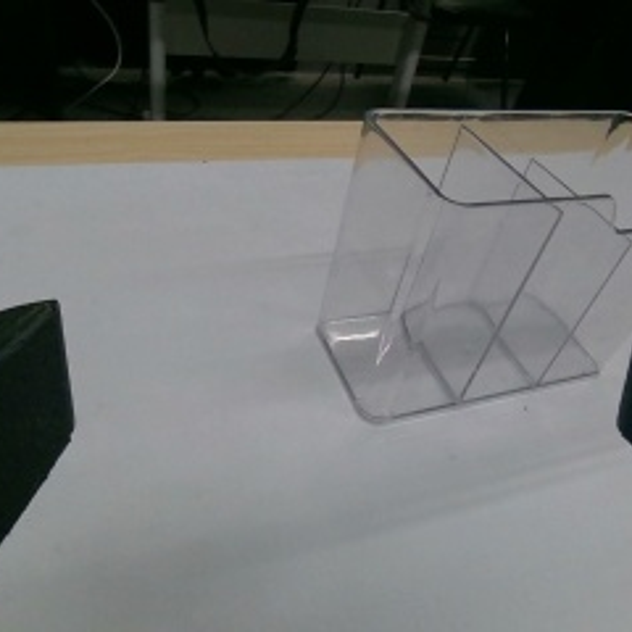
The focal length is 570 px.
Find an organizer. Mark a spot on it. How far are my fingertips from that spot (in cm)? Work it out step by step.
Where the fingertips would meet: pixel (357, 354), depth ≈ 11.4 cm
Organizer: pixel (512, 246), depth ≈ 18.7 cm
Ahead = object depth - fingertip depth = 18.7 - 11.4 = 7.3 cm
Right of the fingertips ≈ 5.7 cm
Down from the fingertips ≈ -3.1 cm
Distance = √(ahead² + right² + down²) = √(7.3² + 5.7² + (-3.1)²) = 9.8 cm
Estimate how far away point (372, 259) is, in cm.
21.2
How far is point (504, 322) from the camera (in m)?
0.21
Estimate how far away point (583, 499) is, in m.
0.22
